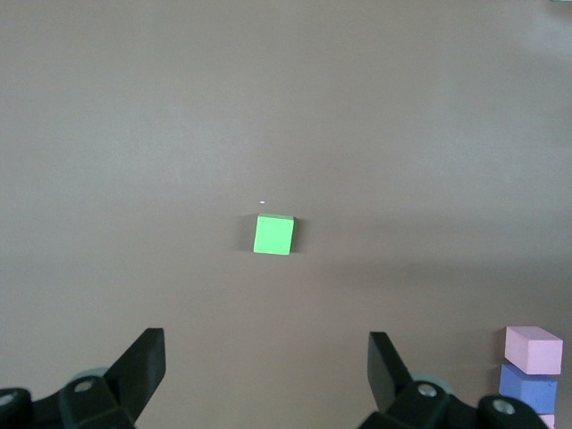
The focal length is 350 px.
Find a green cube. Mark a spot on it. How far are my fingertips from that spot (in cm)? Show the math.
Where the fingertips would meet: at (267, 349), depth: about 16.4 cm
Green cube: at (273, 233), depth: about 57.5 cm
Ahead = object depth - fingertip depth = 57.5 - 16.4 = 41.1 cm
Right of the fingertips: about -1.6 cm
Down from the fingertips: about -3.7 cm
Distance = sqrt(ahead^2 + right^2 + down^2) = sqrt(41.1^2 + (-1.6)^2 + (-3.7)^2) = 41.3 cm
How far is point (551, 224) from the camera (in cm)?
63.3
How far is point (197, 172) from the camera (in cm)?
62.0
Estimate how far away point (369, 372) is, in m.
0.148
